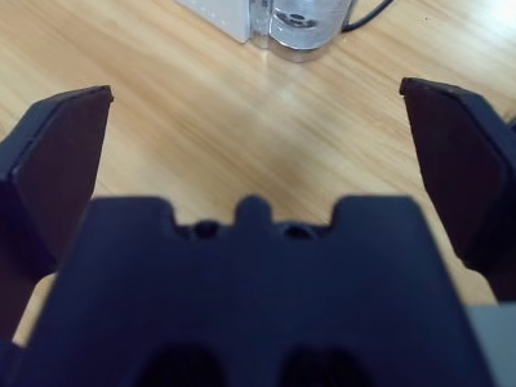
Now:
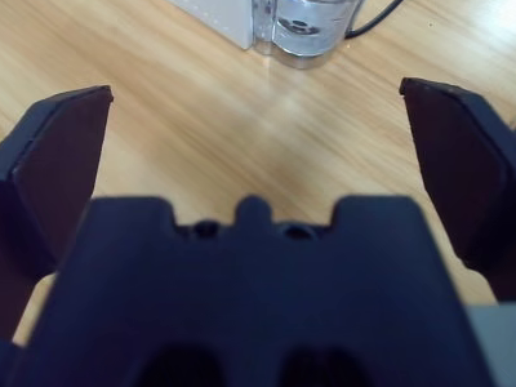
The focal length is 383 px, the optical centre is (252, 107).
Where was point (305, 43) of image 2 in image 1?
[302, 36]
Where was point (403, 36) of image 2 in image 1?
[399, 30]
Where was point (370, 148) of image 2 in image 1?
[366, 141]
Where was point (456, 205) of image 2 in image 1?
on the gripper
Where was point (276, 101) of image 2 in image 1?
[274, 95]
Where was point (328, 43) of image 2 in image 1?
[324, 36]
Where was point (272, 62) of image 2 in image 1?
[270, 56]
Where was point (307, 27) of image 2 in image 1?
[304, 20]
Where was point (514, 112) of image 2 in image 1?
[508, 105]
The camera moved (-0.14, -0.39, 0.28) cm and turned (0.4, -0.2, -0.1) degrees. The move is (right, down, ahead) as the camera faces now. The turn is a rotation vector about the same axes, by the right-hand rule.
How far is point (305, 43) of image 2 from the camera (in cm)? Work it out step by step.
Same point in image 1: (302, 36)
Lens distortion: small
Corrected for the turn = (302, 36) rotated by (-0.4, 0.2, 0.1) degrees = (303, 39)
Disparity in y = 39 − 43 = -4 px, too small to triangulate
Estimated depth ≈ 30.9 cm
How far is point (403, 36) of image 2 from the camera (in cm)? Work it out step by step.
Same point in image 1: (399, 30)
Lens distortion: small
Corrected for the turn = (399, 30) rotated by (-0.4, 0.2, 0.1) degrees = (400, 33)
Disparity in x = 400 − 403 = -3 px, too small to triangulate
Estimated depth ≈ 36.0 cm
